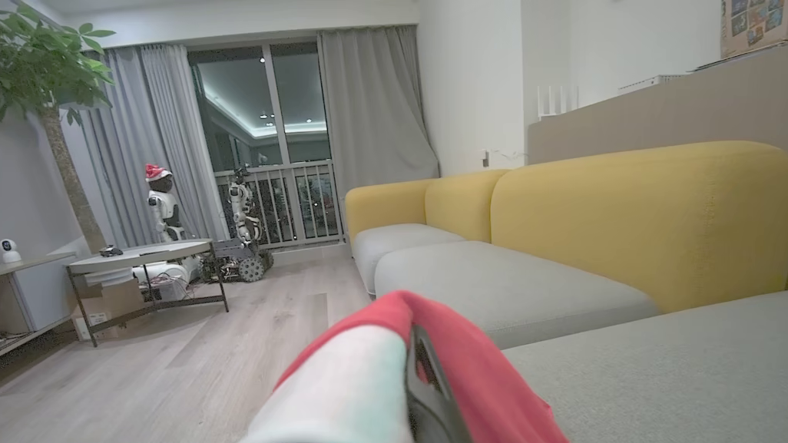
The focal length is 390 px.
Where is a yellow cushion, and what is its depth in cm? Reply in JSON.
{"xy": [670, 219], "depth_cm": 91.3}
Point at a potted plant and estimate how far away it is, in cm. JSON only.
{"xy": [38, 74], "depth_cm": 226.8}
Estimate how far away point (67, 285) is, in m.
2.18
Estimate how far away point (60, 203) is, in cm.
273.5
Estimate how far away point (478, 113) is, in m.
2.71
